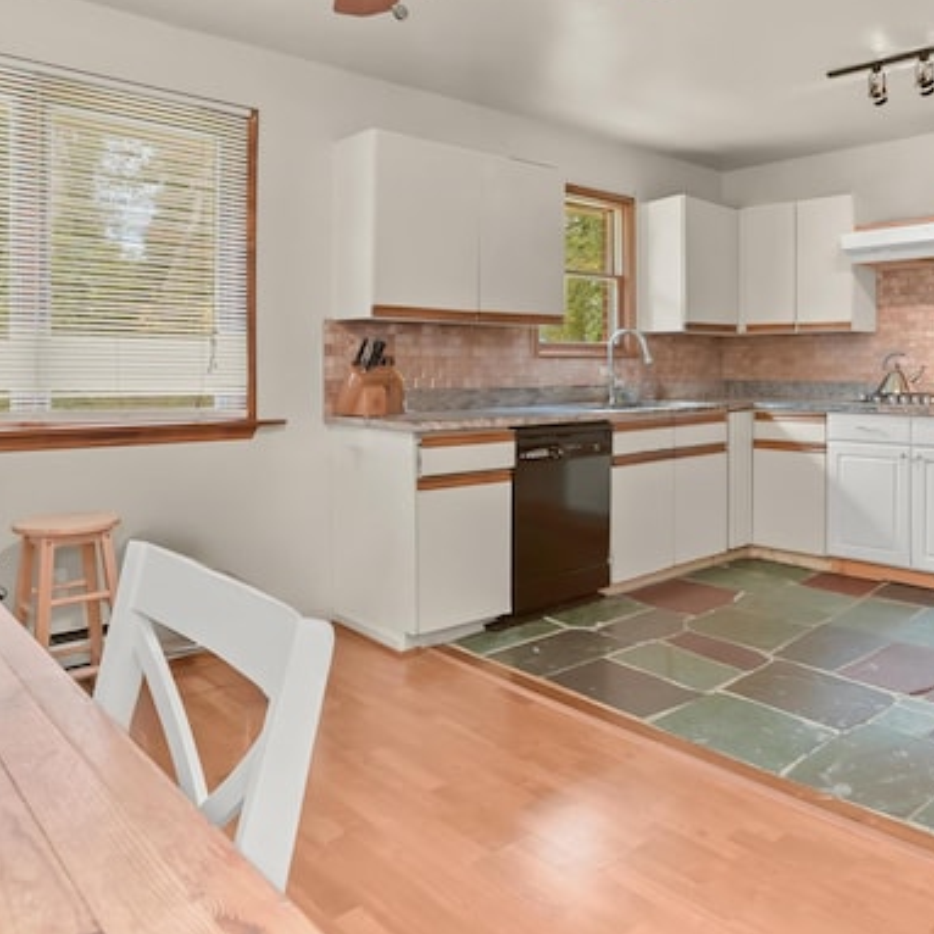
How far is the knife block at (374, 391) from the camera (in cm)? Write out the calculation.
Edges: (337, 392), (404, 392)
Actual size ≈ 29.1 cm
Size in the image = 404 − 337 = 67 px
Focal length ≈ 840 px
Distance = focal length × actual size / size in the image = 840 × 29.1 / 67 = 364.8 cm
